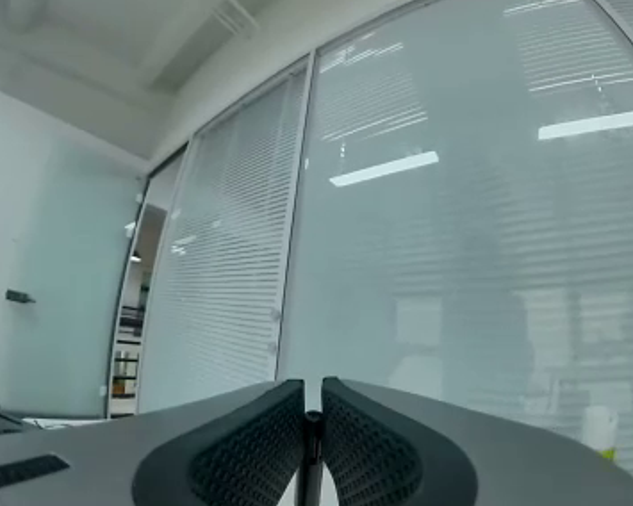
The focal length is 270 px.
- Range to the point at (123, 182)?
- That's 84.6 inches.
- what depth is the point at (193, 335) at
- The depth is 42.1 inches.
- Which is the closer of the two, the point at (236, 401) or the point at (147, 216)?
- The point at (236, 401) is the nearer one.
